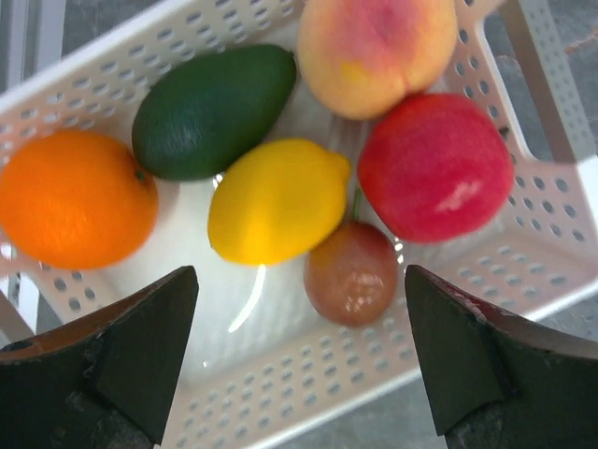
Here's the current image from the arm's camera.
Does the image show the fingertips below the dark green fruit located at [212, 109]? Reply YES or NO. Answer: YES.
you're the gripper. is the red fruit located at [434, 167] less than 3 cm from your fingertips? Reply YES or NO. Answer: NO.
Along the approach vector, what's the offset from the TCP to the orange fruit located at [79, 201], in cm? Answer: 4.3
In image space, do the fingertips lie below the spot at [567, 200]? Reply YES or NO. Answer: YES.
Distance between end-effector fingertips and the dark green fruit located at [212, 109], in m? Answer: 0.093
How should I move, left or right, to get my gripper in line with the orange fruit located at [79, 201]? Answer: left
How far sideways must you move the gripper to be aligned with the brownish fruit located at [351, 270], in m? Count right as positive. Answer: 0.029
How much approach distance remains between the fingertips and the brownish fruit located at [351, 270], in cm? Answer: 3.0
